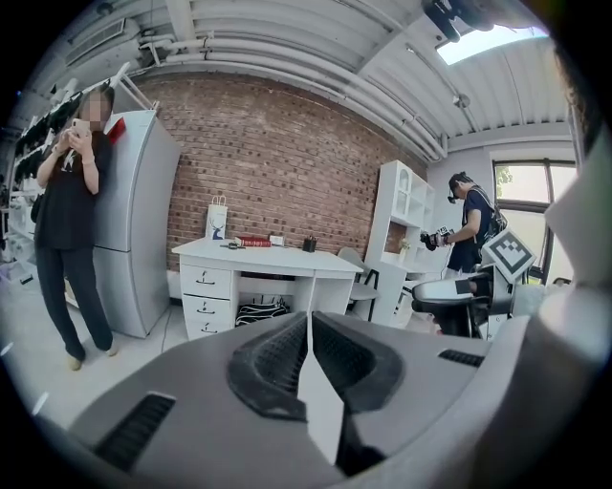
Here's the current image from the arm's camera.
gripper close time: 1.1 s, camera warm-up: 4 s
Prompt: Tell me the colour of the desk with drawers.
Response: The desk with drawers is white.

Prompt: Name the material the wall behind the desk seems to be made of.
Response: The wall behind the desk seems to be made of brick.

Prompt: In this picture, how far from the camera is the red brick wall at (288, 144)?
Response: Depth: 124 centimetres.

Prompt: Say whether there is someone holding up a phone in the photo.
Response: Yes, on the left.

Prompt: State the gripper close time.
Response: The gripper close time is 1.1 s.

Prompt: How far is the spot at pixel (373, 311) from where the picture was taken?
Response: The camera is 141 centimetres from the spot at pixel (373, 311).

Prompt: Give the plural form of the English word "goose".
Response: The plural of "goose" is "geese".

